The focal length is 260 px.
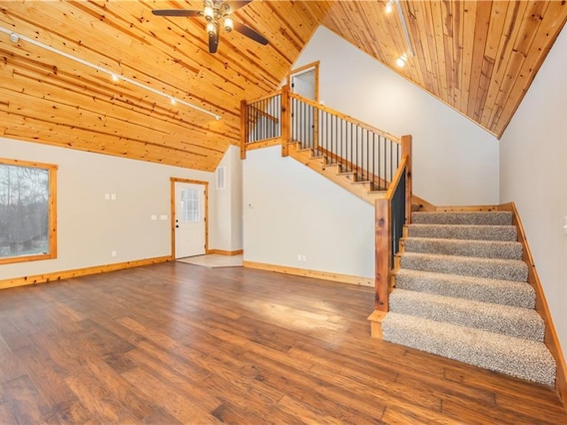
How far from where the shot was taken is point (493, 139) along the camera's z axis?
4.14 metres

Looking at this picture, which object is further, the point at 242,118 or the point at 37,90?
the point at 242,118

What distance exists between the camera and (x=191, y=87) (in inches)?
195

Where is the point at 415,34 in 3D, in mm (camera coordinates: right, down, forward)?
(1509, -2024, 2869)

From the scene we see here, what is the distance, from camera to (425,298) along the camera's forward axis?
97.1 inches

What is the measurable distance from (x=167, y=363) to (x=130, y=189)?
493 centimetres

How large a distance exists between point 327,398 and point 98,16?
4.89 meters

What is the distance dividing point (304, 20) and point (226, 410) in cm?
692

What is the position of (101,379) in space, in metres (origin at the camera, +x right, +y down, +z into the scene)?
(-1.31, 1.21, 1.95)

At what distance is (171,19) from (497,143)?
543cm

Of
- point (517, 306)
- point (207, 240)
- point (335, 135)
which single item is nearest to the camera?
point (517, 306)

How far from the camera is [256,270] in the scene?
539cm

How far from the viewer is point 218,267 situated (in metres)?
5.71

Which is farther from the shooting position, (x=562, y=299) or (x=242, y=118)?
(x=242, y=118)

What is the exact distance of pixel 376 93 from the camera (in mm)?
5326

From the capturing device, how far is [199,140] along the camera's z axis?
6.29m

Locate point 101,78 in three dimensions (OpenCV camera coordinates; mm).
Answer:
(-2786, -2067, 4128)

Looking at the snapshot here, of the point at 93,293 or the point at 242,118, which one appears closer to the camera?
the point at 93,293

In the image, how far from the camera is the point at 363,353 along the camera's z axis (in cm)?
217

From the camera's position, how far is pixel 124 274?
526cm

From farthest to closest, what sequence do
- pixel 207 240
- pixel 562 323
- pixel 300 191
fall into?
1. pixel 207 240
2. pixel 300 191
3. pixel 562 323

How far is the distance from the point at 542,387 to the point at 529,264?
3.65 feet

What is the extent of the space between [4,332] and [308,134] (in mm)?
5963
